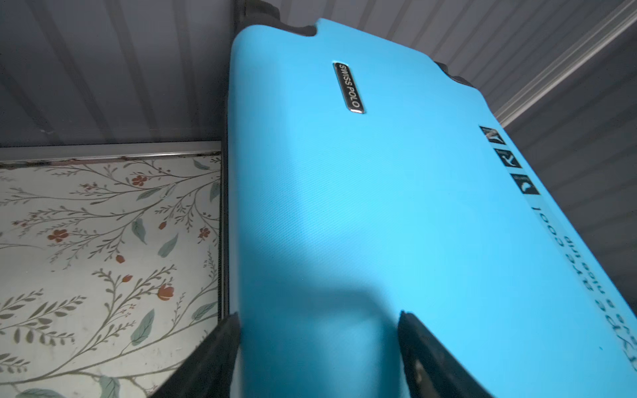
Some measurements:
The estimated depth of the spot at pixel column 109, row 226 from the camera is 10.3 in.
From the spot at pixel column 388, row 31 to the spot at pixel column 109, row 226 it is 17.5 in.
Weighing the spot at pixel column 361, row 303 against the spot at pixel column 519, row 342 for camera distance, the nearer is the spot at pixel column 361, row 303.
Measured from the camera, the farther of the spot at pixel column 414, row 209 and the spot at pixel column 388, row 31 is the spot at pixel column 388, row 31.
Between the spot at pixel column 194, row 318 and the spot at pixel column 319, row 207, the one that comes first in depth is the spot at pixel column 319, row 207.
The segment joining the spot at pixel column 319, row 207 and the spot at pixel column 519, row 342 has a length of 4.8 in.
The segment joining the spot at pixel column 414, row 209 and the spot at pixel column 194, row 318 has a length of 10.1 in.
